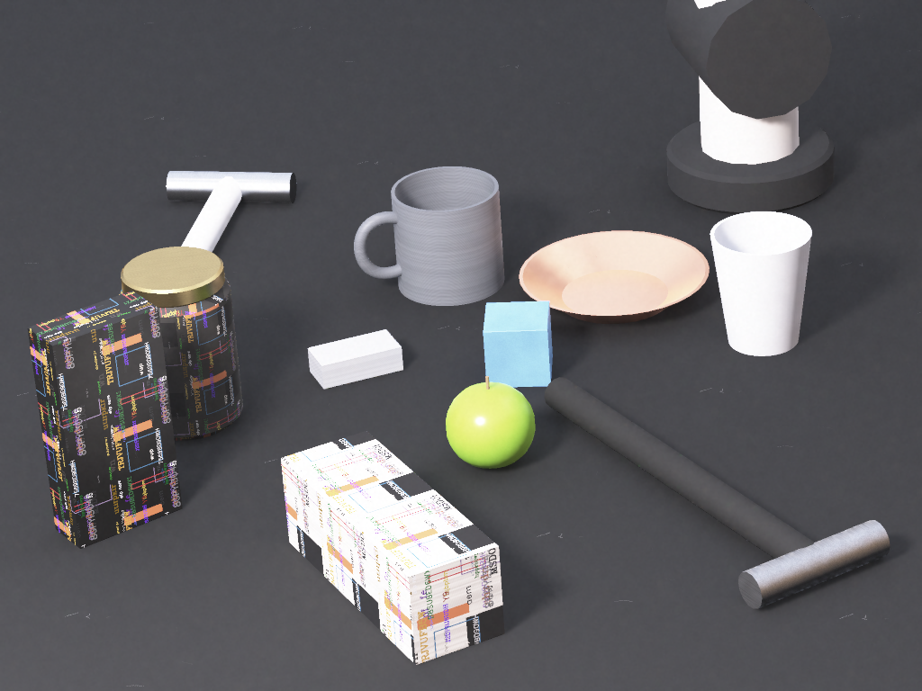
Question: Estimate how far from the lens the jar at <193, 336> is.
[a] 2.44 m [b] 1.39 m
Answer: a

Question: Estimate the distance between the camera and the mug at <441, 237>.
[a] 2.63 m [b] 1.83 m [c] 5.43 m [d] 3.78 m
Answer: a

Question: If I drew a straight line from pixel <537, 336> to the box at <105, 417>, how long would it be?
[a] 0.25 m [b] 0.17 m [c] 0.12 m [d] 0.36 m
Answer: d

Question: How far into the scene is pixel <790, 219>, counting from the camera?
[a] 1.52 m [b] 2.55 m [c] 0.54 m [d] 0.91 m
Answer: b

